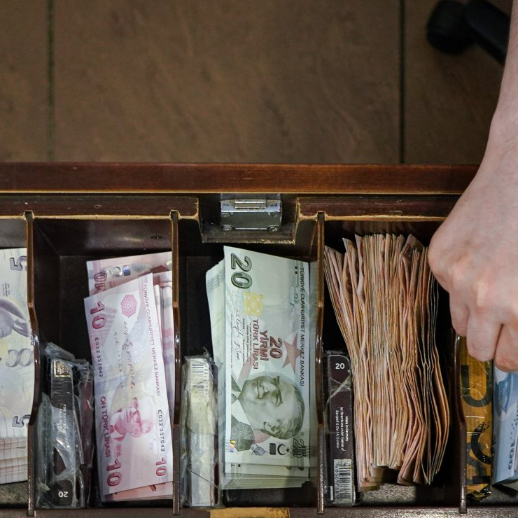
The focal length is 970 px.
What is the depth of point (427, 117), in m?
0.874
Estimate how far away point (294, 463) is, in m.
0.602
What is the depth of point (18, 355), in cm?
62.5
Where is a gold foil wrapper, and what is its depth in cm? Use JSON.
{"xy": [476, 418], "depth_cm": 58.3}
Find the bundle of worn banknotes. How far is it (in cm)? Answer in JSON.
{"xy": [389, 358], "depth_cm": 58.2}
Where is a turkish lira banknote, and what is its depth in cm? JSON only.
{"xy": [269, 367], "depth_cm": 60.3}
